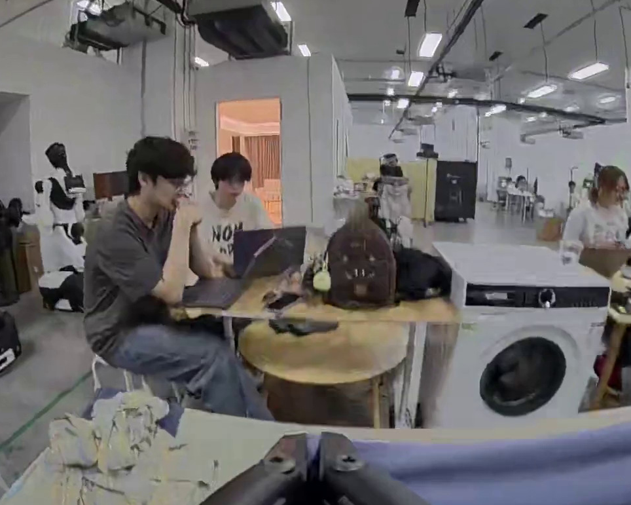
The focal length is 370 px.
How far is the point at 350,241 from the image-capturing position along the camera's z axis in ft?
3.876

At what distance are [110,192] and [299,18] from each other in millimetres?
4743

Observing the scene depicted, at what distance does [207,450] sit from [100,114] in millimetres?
5390

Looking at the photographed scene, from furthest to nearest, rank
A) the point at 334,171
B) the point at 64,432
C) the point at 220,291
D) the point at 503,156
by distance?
the point at 503,156
the point at 334,171
the point at 220,291
the point at 64,432

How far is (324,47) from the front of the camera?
21.451 feet

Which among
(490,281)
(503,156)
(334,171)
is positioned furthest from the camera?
(503,156)

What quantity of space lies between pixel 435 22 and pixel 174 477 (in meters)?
8.089

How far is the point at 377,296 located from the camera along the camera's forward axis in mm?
1181

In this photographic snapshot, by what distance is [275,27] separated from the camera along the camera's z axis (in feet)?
15.682

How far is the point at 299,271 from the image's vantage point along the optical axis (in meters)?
1.484

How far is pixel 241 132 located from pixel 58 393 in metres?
5.103

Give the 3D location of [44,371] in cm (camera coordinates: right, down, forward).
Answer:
(-179.6, 76.4, 195.6)

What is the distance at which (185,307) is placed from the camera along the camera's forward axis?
3.932 feet

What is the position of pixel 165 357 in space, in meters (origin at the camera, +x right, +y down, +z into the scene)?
(-0.539, 0.375, 1.231)

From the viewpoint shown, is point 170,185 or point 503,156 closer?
point 170,185

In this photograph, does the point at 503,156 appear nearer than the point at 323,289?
No

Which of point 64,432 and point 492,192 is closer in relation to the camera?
point 64,432

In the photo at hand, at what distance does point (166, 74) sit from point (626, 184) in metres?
5.856

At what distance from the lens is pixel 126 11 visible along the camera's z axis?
12.605 ft

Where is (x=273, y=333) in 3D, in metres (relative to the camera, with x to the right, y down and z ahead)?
(-0.196, 0.380, 1.724)

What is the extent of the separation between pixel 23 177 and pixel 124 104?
212.6 centimetres

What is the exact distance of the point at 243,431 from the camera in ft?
2.683

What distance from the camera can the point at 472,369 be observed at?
3.850 ft
